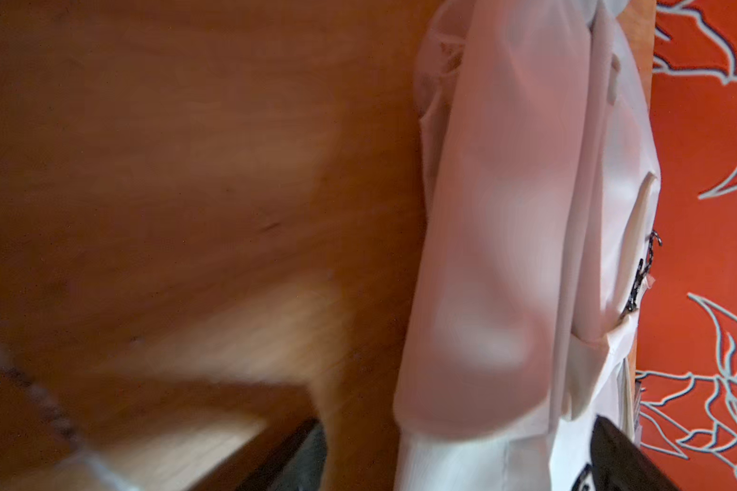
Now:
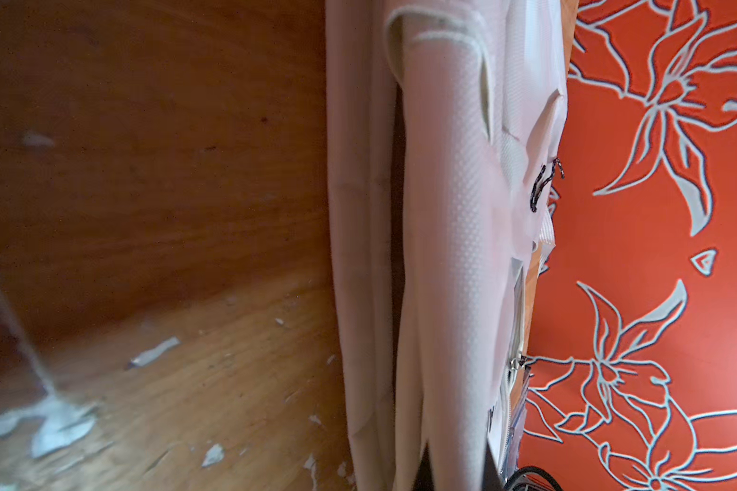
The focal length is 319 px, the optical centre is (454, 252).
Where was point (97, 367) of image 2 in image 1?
out of view
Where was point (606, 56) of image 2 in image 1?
[699, 38]
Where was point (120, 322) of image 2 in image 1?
out of view
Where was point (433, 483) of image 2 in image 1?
on the gripper
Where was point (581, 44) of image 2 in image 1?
[665, 32]
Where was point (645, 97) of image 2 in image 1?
out of view
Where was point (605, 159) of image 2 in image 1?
[710, 157]
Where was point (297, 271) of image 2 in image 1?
hidden
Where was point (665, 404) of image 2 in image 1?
out of view
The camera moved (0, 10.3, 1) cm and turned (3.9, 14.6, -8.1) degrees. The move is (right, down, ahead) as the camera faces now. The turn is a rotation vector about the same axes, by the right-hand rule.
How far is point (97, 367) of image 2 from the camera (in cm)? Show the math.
In image 1: out of view, so can't triangulate
Estimated depth: about 7.8 cm
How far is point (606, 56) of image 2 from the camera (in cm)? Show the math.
In image 1: (699, 38)
Lens distortion: small, but non-square pixels can throw off triangulation
Estimated depth: about 53.6 cm
